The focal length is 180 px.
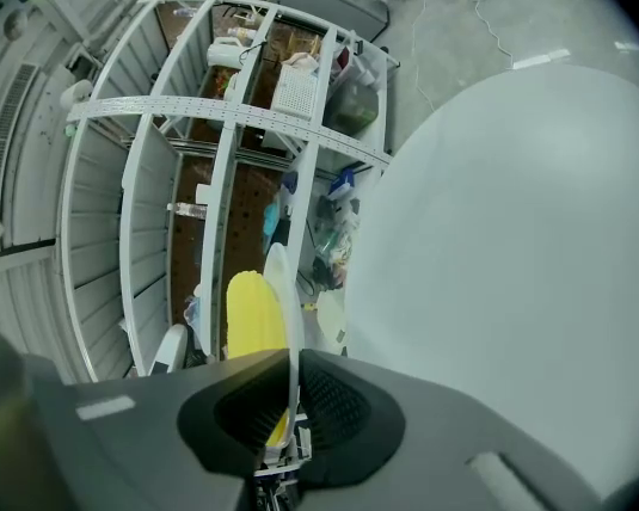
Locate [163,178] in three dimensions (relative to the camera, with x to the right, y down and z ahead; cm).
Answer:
(-96.5, -50.1, 84.1)

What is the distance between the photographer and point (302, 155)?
2.981 feet

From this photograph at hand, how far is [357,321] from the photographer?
29.0 cm

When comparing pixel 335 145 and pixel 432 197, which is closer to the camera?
pixel 432 197

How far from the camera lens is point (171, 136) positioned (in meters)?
0.952

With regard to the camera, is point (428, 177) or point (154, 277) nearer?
point (428, 177)

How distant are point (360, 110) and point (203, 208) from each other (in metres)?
1.077

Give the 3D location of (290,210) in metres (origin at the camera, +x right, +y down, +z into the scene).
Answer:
(-0.153, -0.245, 0.959)

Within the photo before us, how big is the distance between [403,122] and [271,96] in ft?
3.466

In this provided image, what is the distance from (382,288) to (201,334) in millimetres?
931

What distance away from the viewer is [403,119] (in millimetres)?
1014

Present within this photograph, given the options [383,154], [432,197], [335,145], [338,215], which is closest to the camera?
[432,197]

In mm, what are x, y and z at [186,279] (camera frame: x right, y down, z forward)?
(-1083, 198, 1239)

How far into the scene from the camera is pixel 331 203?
1360 mm

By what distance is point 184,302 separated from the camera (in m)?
1.249

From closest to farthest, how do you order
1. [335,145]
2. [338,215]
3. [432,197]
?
[432,197] < [335,145] < [338,215]

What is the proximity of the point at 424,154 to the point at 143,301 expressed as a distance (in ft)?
4.362

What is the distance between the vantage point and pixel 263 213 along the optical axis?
1.415 meters

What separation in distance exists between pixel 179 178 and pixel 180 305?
3.421ft

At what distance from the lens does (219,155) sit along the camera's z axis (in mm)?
674

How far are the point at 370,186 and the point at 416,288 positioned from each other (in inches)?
37.44

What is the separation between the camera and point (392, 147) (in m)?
1.102

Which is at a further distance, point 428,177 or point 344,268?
point 344,268
